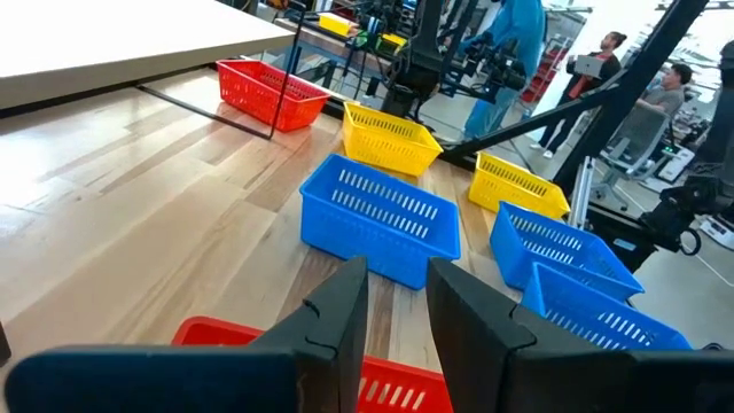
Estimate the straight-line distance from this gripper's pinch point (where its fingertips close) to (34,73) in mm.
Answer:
168

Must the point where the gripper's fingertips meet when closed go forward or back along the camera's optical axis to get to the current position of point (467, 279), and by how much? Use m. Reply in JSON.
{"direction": "back", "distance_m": 0.022}

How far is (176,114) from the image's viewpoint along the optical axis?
1.632ft

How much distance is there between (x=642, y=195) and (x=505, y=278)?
334.0 cm

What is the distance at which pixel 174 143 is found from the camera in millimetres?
431

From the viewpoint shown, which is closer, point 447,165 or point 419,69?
point 419,69

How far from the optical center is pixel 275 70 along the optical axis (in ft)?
2.151

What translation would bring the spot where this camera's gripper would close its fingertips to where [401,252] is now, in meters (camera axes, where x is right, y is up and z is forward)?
(0.019, -0.020, 0.230)

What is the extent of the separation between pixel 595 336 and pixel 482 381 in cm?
38.5

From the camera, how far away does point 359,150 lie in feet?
1.909

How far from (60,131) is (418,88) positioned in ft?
1.704

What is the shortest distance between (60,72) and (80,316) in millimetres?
147

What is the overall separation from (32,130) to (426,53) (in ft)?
1.783

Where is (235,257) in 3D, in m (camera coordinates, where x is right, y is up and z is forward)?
(-0.114, -0.040, 0.314)

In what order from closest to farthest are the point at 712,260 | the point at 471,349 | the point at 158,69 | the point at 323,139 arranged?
the point at 471,349 → the point at 158,69 → the point at 323,139 → the point at 712,260

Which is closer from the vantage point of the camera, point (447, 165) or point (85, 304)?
point (85, 304)

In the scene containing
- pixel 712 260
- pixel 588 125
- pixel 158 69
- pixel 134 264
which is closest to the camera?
pixel 158 69

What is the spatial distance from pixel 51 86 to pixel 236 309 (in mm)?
173

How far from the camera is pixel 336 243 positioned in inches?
13.87

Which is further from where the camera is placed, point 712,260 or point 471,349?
point 712,260

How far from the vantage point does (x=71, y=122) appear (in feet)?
1.295

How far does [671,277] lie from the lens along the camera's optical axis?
231.8 cm

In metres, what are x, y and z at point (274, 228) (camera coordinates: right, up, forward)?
(-0.093, -0.018, 0.364)

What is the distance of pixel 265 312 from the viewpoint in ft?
0.908

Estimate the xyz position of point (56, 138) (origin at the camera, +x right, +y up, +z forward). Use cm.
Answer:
(-30.9, 7.1, 36.3)

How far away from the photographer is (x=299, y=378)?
0.115 ft

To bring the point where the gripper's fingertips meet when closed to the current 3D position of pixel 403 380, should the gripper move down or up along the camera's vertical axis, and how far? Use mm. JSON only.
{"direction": "down", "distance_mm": 76}
